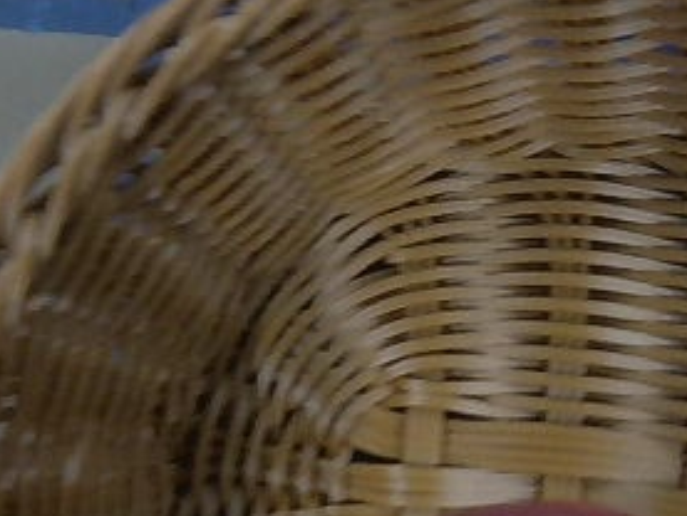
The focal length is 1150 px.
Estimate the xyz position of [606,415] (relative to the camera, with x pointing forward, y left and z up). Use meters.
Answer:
(0.244, -0.057, -0.034)

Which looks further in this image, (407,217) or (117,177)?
(407,217)

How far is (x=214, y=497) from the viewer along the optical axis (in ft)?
0.825

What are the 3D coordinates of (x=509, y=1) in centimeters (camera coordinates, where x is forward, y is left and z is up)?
(21.9, -3.1, 4.8)

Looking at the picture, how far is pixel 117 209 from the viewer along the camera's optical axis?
21.6 cm

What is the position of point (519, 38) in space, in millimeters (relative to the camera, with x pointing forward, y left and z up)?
(227, -35, 43)

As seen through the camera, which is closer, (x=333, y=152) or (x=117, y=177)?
(x=117, y=177)

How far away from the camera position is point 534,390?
0.249m

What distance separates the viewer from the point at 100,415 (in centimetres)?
23.2

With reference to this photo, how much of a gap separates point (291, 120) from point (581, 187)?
67 millimetres

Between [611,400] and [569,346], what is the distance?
0.049ft

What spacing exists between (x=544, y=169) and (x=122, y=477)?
0.367ft

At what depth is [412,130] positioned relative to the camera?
24.3 cm

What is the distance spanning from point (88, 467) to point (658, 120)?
0.138 meters

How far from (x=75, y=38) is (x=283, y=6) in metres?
0.092

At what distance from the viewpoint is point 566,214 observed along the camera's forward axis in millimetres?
251

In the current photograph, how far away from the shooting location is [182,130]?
0.711ft

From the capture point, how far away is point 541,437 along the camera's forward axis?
0.803 feet

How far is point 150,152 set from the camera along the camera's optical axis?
0.215 meters
